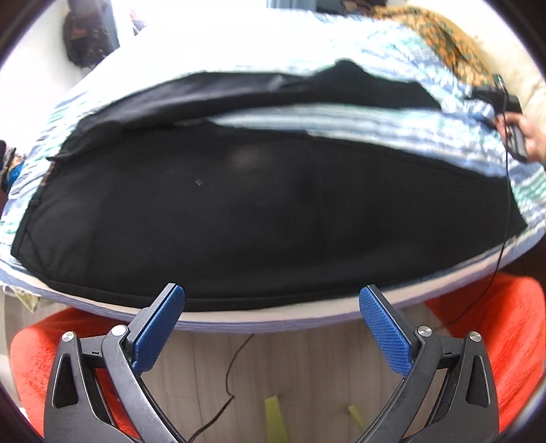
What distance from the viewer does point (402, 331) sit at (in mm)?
66

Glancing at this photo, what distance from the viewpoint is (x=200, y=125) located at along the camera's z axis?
243 millimetres

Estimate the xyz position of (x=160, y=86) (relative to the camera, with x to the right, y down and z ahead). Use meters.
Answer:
(-0.215, -0.274, 0.309)

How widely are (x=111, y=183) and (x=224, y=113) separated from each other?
0.573 ft

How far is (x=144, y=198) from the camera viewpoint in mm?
190

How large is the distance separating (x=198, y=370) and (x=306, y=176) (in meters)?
0.626

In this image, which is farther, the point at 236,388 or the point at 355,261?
the point at 236,388

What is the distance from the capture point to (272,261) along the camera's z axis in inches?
6.65

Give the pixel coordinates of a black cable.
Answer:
(227, 375)

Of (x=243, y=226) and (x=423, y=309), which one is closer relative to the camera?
(x=243, y=226)

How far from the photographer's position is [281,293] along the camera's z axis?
16.1cm

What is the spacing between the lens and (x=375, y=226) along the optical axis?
0.606 ft

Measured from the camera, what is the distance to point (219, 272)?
0.163 m

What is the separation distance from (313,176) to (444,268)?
178mm

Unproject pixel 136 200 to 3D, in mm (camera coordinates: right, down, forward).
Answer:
(-139, -26, 188)

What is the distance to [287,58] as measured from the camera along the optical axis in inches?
15.15

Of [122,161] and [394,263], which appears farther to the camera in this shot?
[122,161]

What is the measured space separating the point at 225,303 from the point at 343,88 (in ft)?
1.201
